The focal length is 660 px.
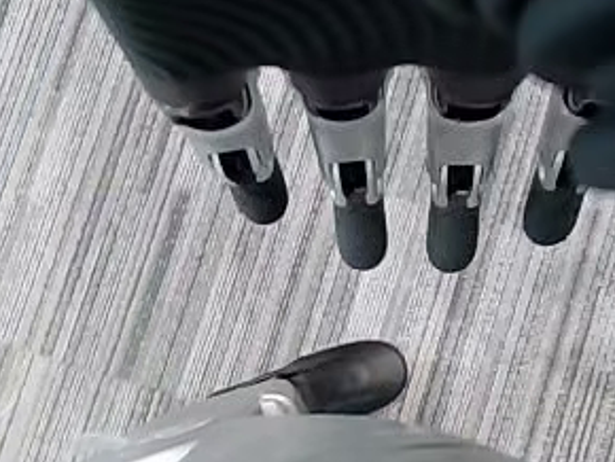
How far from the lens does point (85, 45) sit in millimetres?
613

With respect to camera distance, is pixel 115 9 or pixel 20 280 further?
pixel 20 280

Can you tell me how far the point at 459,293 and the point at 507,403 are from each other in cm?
10.2

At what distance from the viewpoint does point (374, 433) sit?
0.206 m

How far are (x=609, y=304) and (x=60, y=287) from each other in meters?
0.456

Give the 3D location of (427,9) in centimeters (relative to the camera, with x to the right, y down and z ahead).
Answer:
(1.4, -2.6, 8.2)

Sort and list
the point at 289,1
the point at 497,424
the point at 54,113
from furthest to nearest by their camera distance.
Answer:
the point at 54,113 > the point at 497,424 > the point at 289,1

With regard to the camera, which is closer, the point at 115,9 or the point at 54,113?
the point at 115,9

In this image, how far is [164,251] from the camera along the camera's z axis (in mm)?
577

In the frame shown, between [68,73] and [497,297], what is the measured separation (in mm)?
399

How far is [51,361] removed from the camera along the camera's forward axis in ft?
1.859

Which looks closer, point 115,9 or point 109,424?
point 115,9

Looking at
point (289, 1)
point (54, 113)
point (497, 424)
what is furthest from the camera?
point (54, 113)

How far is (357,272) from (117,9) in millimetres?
476

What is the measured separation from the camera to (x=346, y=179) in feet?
0.543

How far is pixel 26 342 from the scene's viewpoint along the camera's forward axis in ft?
1.873

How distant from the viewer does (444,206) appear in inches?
6.68

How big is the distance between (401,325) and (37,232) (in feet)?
1.007

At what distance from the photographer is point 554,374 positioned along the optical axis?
52.3 cm

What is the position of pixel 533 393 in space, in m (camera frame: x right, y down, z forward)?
(0.188, 0.134, 0.521)

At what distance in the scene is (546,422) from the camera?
0.515 metres

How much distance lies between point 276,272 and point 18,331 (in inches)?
8.36

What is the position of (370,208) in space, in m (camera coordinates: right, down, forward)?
(0.017, -0.006, 0.178)
